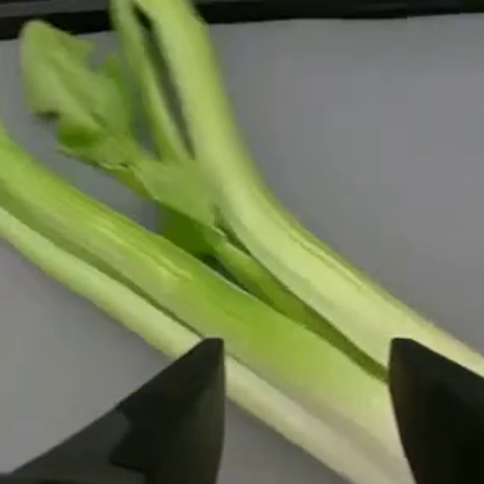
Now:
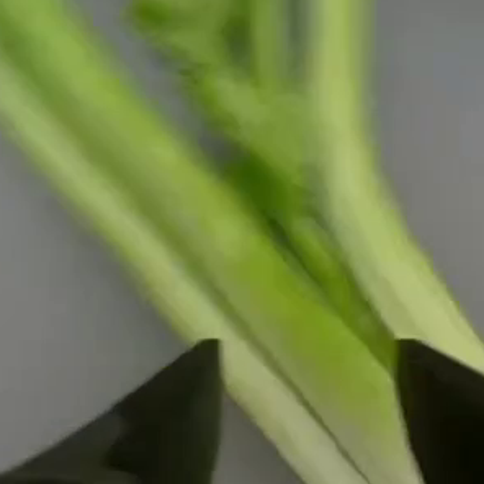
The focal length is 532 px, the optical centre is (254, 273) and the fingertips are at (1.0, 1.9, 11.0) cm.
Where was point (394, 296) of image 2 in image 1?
[316, 290]
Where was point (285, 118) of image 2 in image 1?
[187, 176]
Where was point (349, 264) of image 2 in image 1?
[271, 273]
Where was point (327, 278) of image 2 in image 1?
[262, 290]
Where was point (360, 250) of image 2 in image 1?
[273, 259]
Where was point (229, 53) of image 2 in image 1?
[139, 145]
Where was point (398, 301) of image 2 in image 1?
[320, 294]
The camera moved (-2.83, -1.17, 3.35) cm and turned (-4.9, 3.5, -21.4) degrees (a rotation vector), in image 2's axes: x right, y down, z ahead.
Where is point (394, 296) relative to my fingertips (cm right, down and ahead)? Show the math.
Same point in image 1: (316, 290)
Lens distortion: small
Without the rotation = (316, 290) rotated by (4.9, -3.5, 21.4) degrees = (282, 261)
Disparity in x = 282 − 394 = -112 px
Pixels from centre = 282 − 254 = 28 px
Depth = (focal length × move right − pixels from centre × move ahead) ÷ disparity = (532 × (-2.83) − 28 × 3.35) ÷ (-112) = (-1505.56 − 93.8) ÷ (-112) = -1599.36 ÷ (-112) = 14.3 cm
Right of the camera = (x − centre x) × depth ÷ focal length = (394 − 254) × 14.3 ÷ 532 = 3.8 cm
Down from the camera = (y − centre y) × depth ÷ focal length = (296 − 273) × 14.3 ÷ 532 = 0.6 cm
Offset = (right, down, depth) − fingertips = (3.8, 0.6, 14.3) − (1.0, 1.9, 11.0) = (2.8, -1.3, 3.3) cm
If I closed now, would that point be between the fingertips? no
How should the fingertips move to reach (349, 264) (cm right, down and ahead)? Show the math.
Same point in image 1: (271, 273)
Lens distortion: small
Without the rotation = (271, 273) rotated by (4.9, -3.5, 21.4) degrees = (246, 229)
Disparity in x = 246 − 349 = -103 px
Pixels from centre = 246 − 254 = -8 px
Depth = (focal length × move right − pixels from centre × move ahead) ÷ disparity = (532 × (-2.83) − (-8) × 3.35) ÷ (-103) = (-1505.56 − (-26.8)) ÷ (-103) = -1478.76 ÷ (-103) = 14.4 cm
Right of the camera = (x − centre x) × depth ÷ focal length = (349 − 254) × 14.4 ÷ 532 = 2.6 cm
Down from the camera = (y − centre y) × depth ÷ focal length = (264 − 273) × 14.4 ÷ 532 = -0.2 cm
Offset = (right, down, depth) − fingertips = (2.6, -0.2, 14.4) − (1.0, 1.9, 11.0) = (1.6, -2.1, 3.4) cm
If I closed now, would that point be between the fingertips? no
